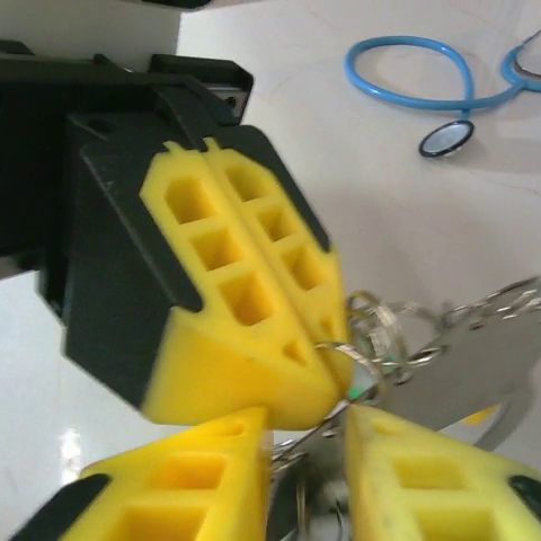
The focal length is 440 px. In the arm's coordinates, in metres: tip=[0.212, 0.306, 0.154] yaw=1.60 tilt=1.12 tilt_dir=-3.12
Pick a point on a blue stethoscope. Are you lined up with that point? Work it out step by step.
Blue stethoscope: at (454, 134)
Where the gripper would land if lowered straight down: (309, 428)
Error right in the picture ≈ 0.118 m
Error up in the picture ≈ 0.273 m
Picture right, in the arm's axes = (cos(yaw), sin(yaw)) = (cos(1.60), sin(1.60)) = (-0.029, 1.000)
Picture up, in the arm's axes = (-sin(yaw), cos(yaw)) = (-1.000, -0.029)
Move = error right × picture right + error up × picture up = 0.118 × (-0.029, 1.000) + 0.273 × (-1.000, -0.029) = (-0.276, 0.110) m
Goal = tip + move = (0.212, 0.306) + (-0.276, 0.110) = (-0.064, 0.416) m
Length of the move = √((-0.276)² + 0.110²) = 0.297 m
Lined up (within 0.02 m)? 0.297 ≥ 0.02, so no
